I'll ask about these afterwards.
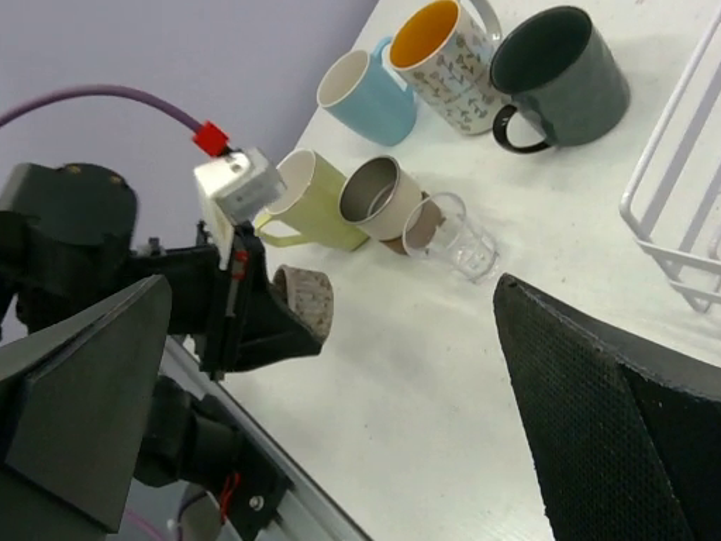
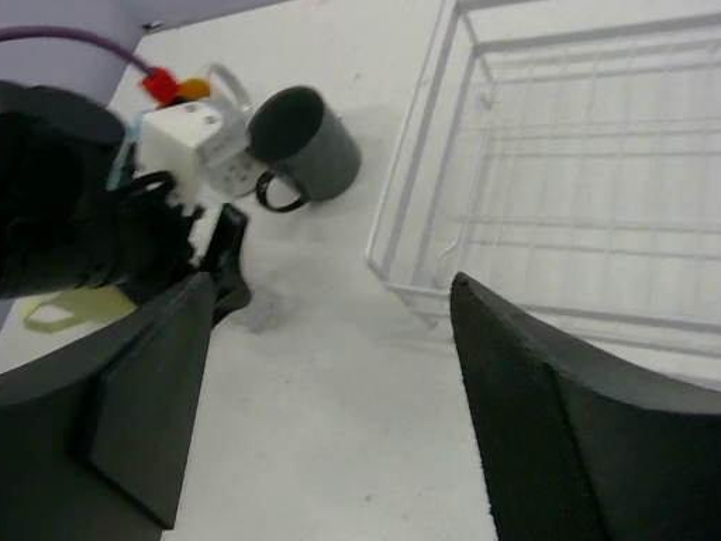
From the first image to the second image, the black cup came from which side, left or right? right
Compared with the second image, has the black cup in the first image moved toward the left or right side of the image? right
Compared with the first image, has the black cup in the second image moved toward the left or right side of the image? left
